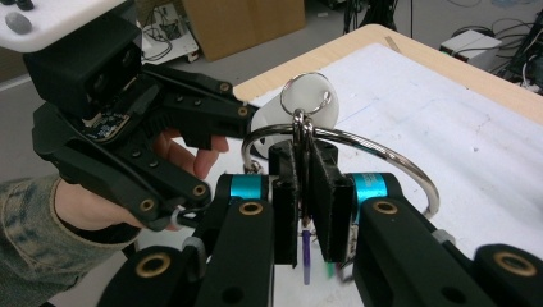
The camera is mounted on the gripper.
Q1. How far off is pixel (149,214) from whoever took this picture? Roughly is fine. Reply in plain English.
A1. Roughly 127 mm from the viewpoint.

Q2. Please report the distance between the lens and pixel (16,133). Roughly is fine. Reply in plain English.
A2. The camera is 1754 mm from pixel (16,133).

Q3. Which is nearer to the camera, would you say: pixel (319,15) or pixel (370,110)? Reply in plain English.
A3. Pixel (370,110) is nearer.

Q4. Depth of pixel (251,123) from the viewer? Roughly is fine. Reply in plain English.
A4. 169 mm.

